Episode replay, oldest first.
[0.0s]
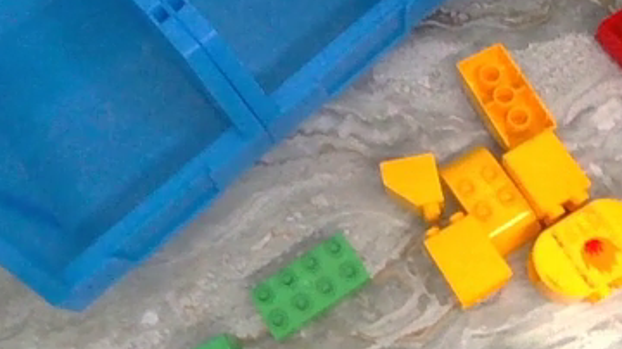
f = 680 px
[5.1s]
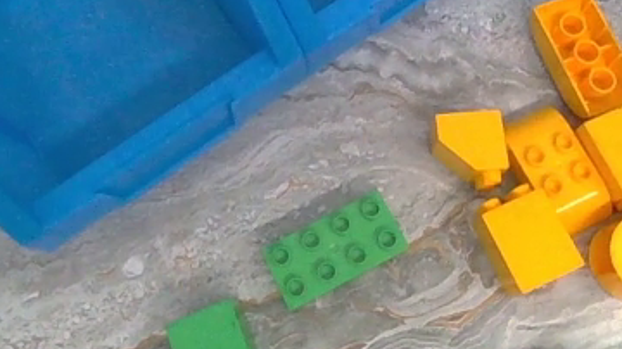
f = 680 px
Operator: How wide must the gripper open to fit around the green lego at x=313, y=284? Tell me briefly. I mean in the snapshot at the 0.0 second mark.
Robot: About 3.4 centimeters across.
